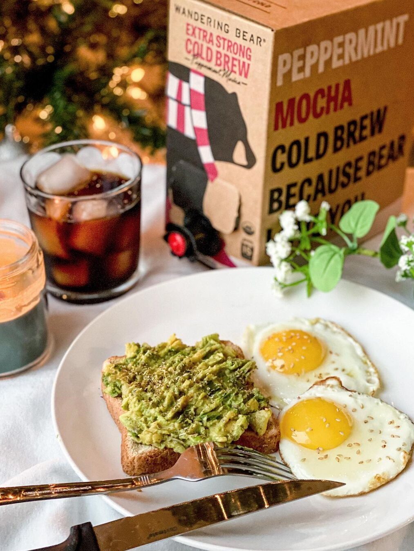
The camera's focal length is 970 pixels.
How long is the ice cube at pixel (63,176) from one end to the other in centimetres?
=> close to 4.0 centimetres
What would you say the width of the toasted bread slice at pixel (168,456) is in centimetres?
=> Maybe 9.7 centimetres.
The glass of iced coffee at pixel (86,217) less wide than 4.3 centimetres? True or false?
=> False
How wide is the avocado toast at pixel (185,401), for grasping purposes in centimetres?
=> It measures about 10.2 centimetres.
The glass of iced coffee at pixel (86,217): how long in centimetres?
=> It's 12.2 centimetres long.
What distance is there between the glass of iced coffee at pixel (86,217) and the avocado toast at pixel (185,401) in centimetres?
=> I'd say 17.7 centimetres.
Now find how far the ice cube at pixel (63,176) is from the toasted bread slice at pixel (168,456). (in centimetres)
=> Roughly 24.2 centimetres in a straight line.
